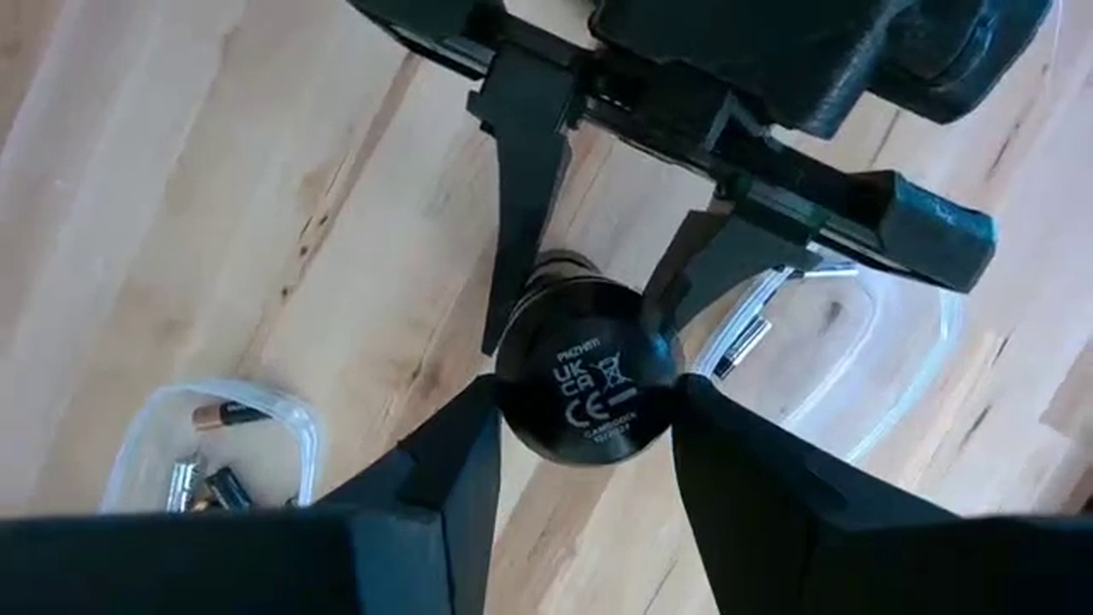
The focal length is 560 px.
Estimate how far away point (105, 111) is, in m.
0.30
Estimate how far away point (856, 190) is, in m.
0.16
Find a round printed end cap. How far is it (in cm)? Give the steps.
Position in the image: (590, 380)
Endpoints: (547, 456), (630, 290)
Size in the image = sqrt((630 - 547)^2 + (456 - 290)^2) = 186 px
Real size ≈ 3.6 cm
Depth = focal length * real size / size in the image = 560 * 3.6 / 186 = 10.8 cm
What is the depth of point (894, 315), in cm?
33.3
